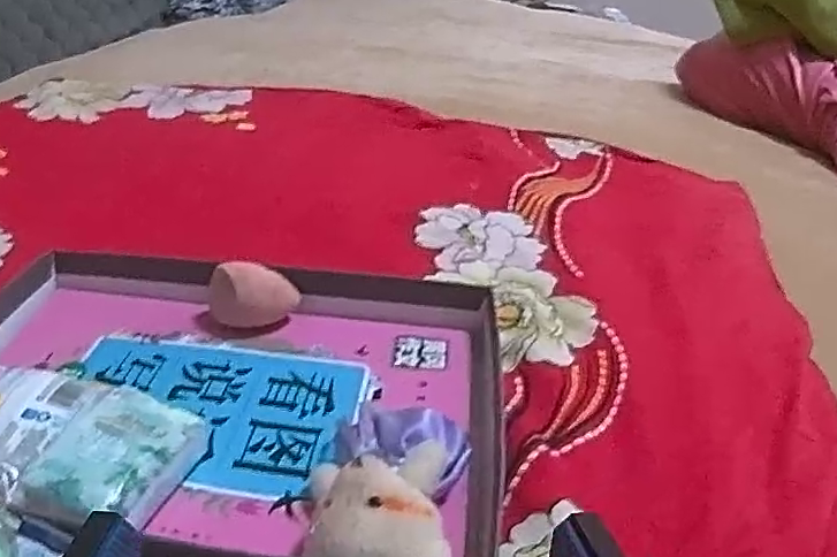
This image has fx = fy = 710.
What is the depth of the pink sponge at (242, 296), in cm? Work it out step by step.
Physical span ≈ 5.6 cm
Edge pixels: (208, 296), (301, 296)
Apparent span = 301 - 208 = 93 px
Depth = focal length × physical span / apparent span = 710 × 5.6 / 93 = 42.8 cm
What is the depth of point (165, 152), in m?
0.645
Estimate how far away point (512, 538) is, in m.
0.293
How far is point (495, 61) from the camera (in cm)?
107.5
